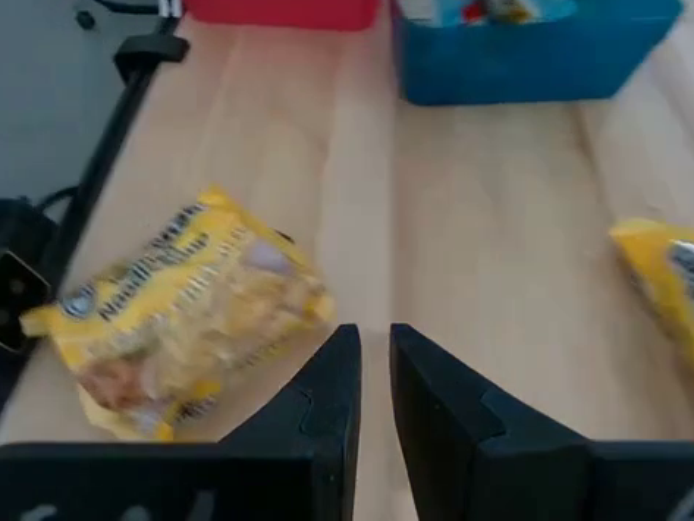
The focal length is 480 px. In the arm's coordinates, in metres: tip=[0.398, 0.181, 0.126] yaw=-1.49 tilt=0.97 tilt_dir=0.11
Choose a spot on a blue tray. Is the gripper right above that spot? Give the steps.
Blue tray: pixel (567, 59)
Spot straight below the gripper: (368, 470)
Offset right in the image ≈ 0.146 m
Offset up in the image ≈ 0.258 m
Image right, in the arm's axes = (cos(yaw), sin(yaw)) = (cos(-1.49), sin(-1.49)) = (0.081, -0.997)
Image up, in the arm's axes = (-sin(yaw), cos(yaw)) = (0.997, 0.081)
Move = offset right · image right + offset up · image up = 0.146 · (0.081, -0.997) + 0.258 · (0.997, 0.081) = (0.269, -0.125) m
New position = tip + move = (0.398, 0.181) + (0.269, -0.125) = (0.667, 0.056) m
Length of the move = √(0.269² + (-0.125)²) = 0.297 m
Lined up (within 0.02 m)? 0.297 ≥ 0.02, so no
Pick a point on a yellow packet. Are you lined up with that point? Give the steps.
Yellow packet: pixel (185, 314)
Spot straight below the gripper: (368, 470)
Offset right in the image ≈ -0.087 m
Offset up in the image ≈ 0.062 m
Image right, in the arm's axes = (cos(yaw), sin(yaw)) = (cos(-1.49), sin(-1.49)) = (0.081, -0.997)
Image up, in the arm's axes = (-sin(yaw), cos(yaw)) = (0.997, 0.081)
Move = offset right · image right + offset up · image up = -0.087 · (0.081, -0.997) + 0.062 · (0.997, 0.081) = (0.055, 0.092) m
New position = tip + move = (0.398, 0.181) + (0.055, 0.092) = (0.453, 0.273) m
Length of the move = √(0.055² + 0.092²) = 0.107 m
Lined up (within 0.02 m)? 0.107 ≥ 0.02, so no
